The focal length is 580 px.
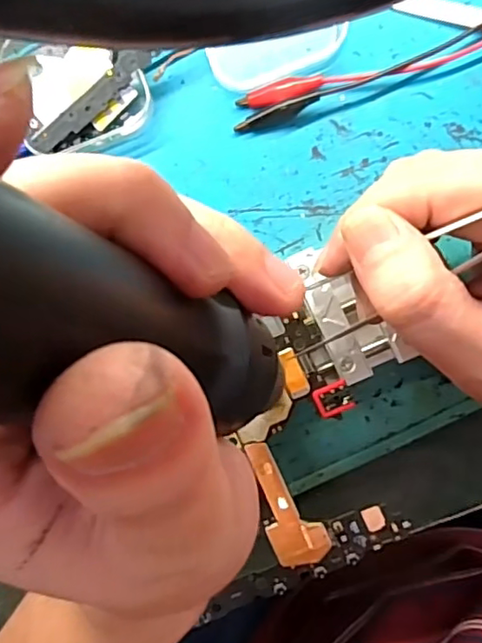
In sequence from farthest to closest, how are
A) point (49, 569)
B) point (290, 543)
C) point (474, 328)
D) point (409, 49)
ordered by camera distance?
1. point (409, 49)
2. point (290, 543)
3. point (474, 328)
4. point (49, 569)

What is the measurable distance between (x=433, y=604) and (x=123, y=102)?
30.7 centimetres

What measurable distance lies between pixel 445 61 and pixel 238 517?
0.235m

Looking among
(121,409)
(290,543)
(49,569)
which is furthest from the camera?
(290,543)

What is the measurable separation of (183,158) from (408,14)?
12.0 cm

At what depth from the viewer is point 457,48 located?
0.855 feet

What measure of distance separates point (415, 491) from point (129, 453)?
0.756 feet

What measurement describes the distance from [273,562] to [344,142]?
0.185m

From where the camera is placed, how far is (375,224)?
0.168 meters

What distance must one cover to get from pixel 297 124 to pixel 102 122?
90 mm

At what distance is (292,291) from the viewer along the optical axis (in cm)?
12.2

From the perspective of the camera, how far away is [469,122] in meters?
0.263

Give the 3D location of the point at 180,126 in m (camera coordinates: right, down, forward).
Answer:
(-0.030, -0.094, 0.271)

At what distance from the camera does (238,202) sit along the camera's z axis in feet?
0.884

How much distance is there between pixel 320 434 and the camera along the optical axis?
10.48 inches

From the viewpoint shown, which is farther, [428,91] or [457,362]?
[428,91]

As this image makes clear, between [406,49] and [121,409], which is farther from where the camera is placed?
[406,49]

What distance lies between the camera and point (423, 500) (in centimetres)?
26.6

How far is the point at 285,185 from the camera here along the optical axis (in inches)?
10.50

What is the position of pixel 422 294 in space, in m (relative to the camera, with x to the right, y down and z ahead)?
(0.048, -0.008, 0.161)

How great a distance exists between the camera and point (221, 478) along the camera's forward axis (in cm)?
9.7

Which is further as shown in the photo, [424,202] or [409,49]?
[409,49]

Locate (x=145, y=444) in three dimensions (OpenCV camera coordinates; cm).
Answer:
(-1.1, 1.3, 6.4)
